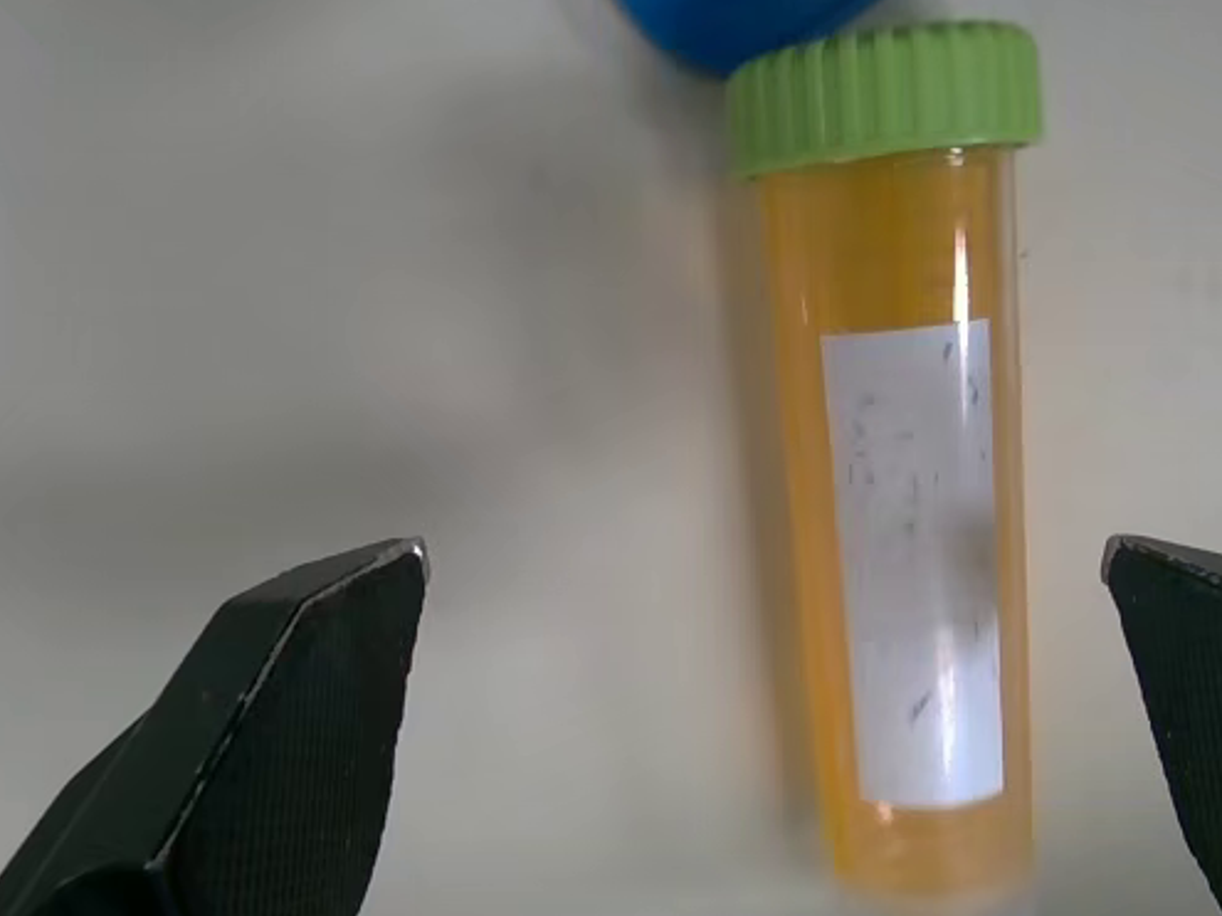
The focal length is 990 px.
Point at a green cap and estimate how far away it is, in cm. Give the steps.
Position in the image: (931, 87)
Endpoints: (730, 111), (1036, 77)
Size in pixels = sqrt((1036 - 730)^2 + (111 - 77)^2) = 308 px
Actual size: about 3.3 cm
Distance from the camera = focal length * actual size / size in pixels = 990 * 3.3 / 308 = 10.6 cm
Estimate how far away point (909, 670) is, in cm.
11.5
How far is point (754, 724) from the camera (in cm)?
14.2
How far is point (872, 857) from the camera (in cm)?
12.5
